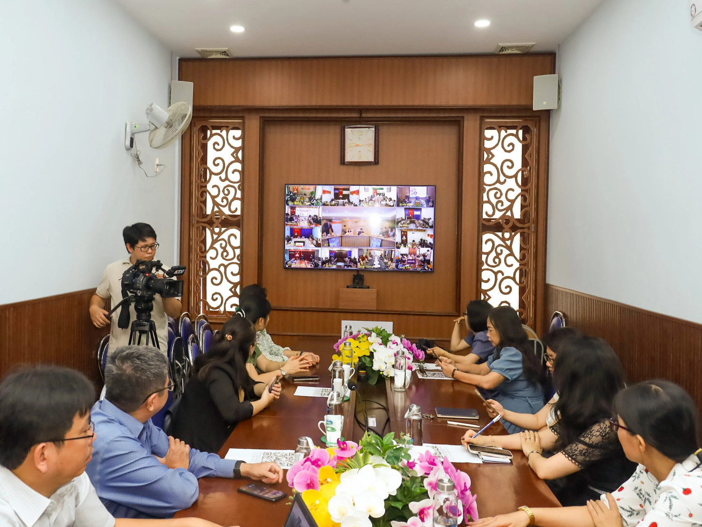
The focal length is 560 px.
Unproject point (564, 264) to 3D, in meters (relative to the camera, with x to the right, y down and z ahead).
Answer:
(1.93, 0.01, 5.25)

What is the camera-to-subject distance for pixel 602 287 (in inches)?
173

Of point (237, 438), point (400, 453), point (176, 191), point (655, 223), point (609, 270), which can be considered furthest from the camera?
point (176, 191)

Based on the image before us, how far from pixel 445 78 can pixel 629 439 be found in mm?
4553

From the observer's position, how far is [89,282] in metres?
4.06

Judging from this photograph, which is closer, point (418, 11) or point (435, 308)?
point (418, 11)

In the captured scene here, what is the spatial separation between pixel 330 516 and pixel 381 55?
5.11 metres

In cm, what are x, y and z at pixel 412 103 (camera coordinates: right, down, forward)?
(61, -161, 559)

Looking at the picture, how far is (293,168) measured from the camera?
5.96 metres

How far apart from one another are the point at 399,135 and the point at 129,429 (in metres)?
4.76

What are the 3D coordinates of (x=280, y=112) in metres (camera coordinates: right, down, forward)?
(-0.75, -1.58, 5.76)

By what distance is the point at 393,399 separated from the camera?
2861mm

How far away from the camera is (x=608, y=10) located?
4317 millimetres

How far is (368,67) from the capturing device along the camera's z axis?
5596 mm

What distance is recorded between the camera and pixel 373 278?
5.94 m

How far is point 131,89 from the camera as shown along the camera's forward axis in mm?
4643

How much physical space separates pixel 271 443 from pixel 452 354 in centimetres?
254

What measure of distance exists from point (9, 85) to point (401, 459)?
3.04 meters

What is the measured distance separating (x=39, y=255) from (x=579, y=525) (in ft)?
10.6

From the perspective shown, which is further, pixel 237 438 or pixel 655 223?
pixel 655 223

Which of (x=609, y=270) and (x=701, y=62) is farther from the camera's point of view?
(x=609, y=270)

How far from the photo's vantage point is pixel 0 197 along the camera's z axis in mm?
2990

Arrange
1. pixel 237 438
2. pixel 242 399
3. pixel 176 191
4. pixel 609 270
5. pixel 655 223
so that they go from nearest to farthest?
pixel 237 438
pixel 242 399
pixel 655 223
pixel 609 270
pixel 176 191
